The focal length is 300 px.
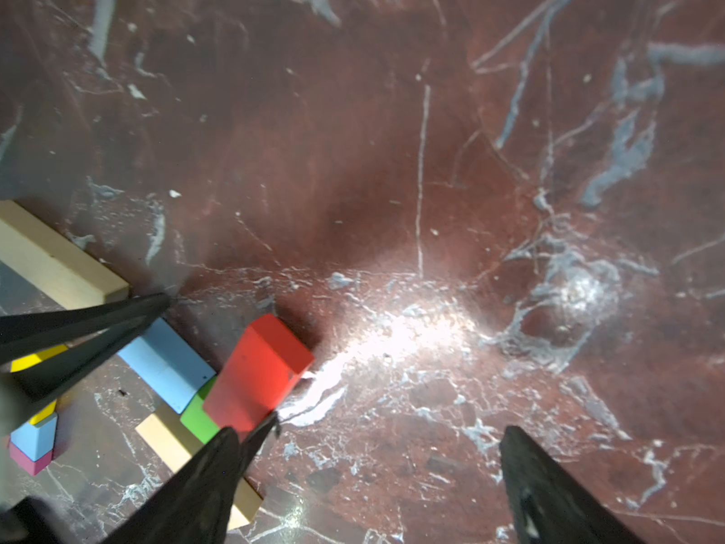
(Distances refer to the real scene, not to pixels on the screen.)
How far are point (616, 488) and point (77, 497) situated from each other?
0.465m

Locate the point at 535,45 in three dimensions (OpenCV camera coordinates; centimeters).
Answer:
(4.8, -5.9, 8.3)

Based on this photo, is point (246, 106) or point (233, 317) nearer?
point (246, 106)

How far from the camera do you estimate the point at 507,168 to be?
0.095 m

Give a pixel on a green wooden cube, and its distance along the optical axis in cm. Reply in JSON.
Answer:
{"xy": [196, 417], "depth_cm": 17.3}

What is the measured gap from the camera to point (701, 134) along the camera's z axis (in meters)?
0.078

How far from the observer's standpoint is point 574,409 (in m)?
0.116

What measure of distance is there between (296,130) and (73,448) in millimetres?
351

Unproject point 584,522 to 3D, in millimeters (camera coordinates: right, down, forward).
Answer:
(44, 46, 60)

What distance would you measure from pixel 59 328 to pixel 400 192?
0.460ft

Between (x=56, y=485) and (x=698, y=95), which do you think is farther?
(x=56, y=485)

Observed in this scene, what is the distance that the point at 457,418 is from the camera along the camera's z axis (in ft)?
0.444

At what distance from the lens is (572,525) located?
63 millimetres

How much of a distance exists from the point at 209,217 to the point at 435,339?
11.2cm

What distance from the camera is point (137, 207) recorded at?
154 mm

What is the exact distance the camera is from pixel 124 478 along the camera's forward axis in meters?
0.270

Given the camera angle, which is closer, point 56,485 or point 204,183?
point 204,183

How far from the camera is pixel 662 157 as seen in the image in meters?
0.082
